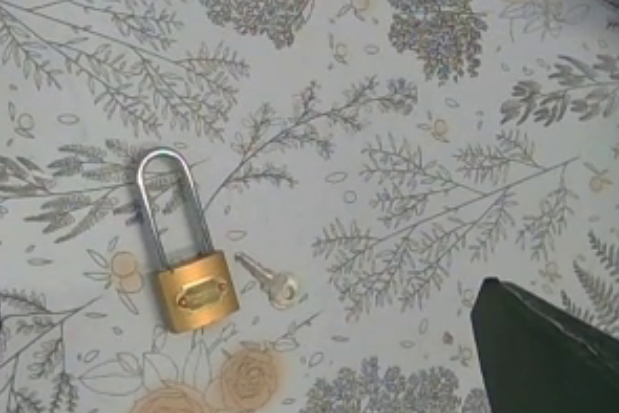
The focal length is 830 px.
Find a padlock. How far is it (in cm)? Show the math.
Position in the image: (198, 290)
Endpoints: (159, 150), (206, 326)
Apparent size = √((206 - 159)² + (326 - 150)²) = 182 px
Real size ≈ 7.4 cm
Depth = focal length · real size / apparent size = 830 · 7.4 / 182 = 33.7 cm
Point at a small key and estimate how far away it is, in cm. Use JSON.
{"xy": [282, 286], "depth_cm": 35.9}
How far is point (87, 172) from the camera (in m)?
0.32
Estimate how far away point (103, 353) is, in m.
0.32
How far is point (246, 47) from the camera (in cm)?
35.6
